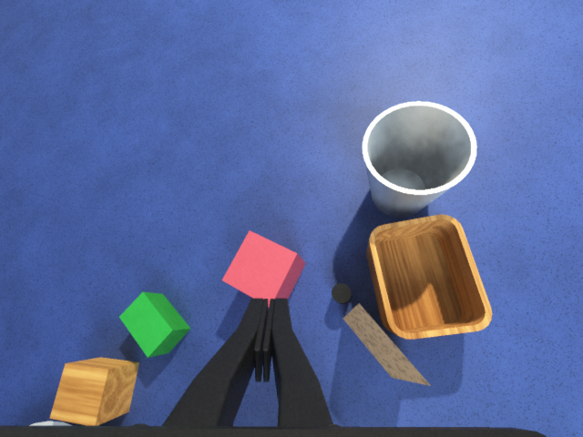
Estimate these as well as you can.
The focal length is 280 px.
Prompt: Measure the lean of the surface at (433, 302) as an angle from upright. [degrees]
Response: about 90°

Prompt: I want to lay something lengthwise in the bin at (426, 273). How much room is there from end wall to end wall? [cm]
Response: about 7.4 cm

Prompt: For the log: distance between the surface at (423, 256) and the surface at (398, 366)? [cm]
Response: about 9.7 cm

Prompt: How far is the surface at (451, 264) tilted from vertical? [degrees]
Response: about 1°

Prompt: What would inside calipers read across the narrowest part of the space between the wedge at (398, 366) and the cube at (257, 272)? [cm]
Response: about 5.1 cm

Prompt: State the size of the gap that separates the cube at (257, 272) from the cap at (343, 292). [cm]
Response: about 3.4 cm

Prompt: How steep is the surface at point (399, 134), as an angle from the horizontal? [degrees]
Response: about 82°

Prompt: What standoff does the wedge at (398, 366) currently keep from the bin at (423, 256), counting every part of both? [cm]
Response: about 0.6 cm

